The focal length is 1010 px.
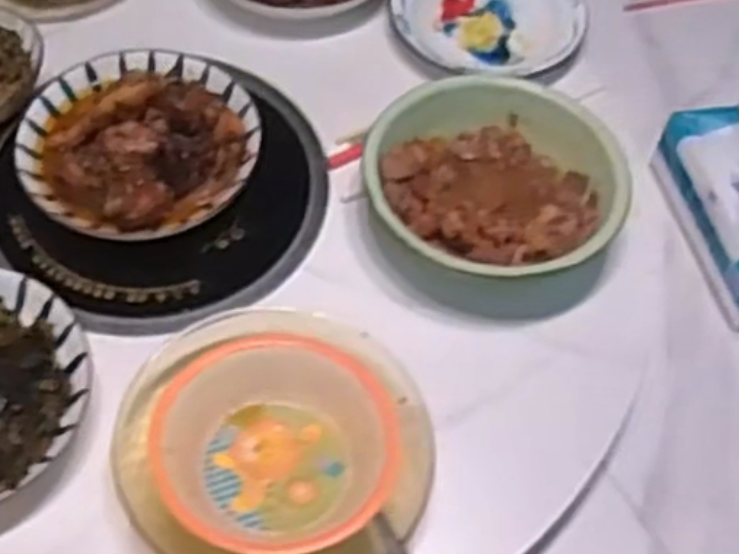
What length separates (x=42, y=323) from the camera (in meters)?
0.65

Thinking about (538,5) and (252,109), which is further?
(538,5)

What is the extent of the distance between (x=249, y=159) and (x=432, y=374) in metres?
0.20

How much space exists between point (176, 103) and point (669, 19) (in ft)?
1.53

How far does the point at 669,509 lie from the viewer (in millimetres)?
692

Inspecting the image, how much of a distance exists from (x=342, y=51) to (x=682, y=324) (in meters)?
0.34

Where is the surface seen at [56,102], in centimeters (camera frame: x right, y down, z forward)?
(-24.3, -13.6, 75.5)

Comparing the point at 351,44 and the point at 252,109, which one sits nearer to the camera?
the point at 252,109

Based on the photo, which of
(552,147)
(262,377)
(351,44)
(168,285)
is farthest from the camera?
(351,44)

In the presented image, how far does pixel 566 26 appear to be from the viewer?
879 millimetres

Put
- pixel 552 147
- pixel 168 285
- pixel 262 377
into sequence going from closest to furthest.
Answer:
pixel 262 377 < pixel 168 285 < pixel 552 147

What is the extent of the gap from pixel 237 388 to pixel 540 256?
0.23 metres

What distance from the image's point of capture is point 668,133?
0.82 metres

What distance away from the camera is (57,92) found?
2.490ft

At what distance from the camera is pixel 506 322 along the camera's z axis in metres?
0.72

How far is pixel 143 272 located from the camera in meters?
0.72

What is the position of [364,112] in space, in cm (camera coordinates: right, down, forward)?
(-0.6, -13.0, 81.1)

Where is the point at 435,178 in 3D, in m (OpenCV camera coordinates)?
(0.045, -0.072, 0.751)

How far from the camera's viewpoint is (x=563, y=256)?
68.9 cm

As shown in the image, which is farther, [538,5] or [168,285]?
[538,5]

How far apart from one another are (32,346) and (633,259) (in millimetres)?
431

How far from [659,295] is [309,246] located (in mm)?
254

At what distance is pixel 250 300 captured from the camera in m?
0.70
